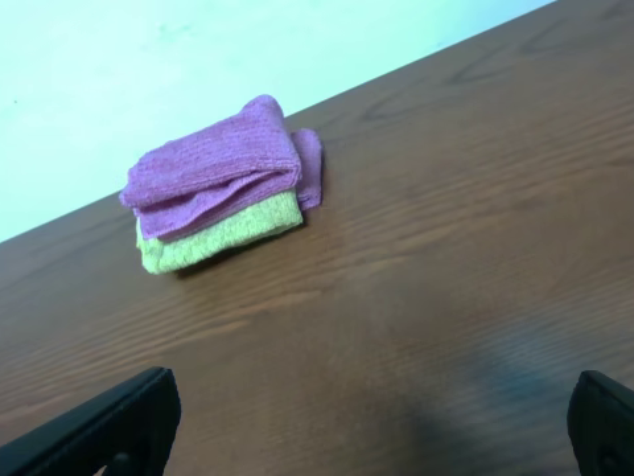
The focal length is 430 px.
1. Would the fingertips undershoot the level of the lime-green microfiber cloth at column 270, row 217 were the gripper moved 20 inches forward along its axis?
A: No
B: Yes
A: No
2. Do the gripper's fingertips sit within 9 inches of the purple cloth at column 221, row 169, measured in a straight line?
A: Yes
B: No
B: No
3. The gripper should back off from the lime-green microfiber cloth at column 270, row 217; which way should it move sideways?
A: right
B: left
A: right
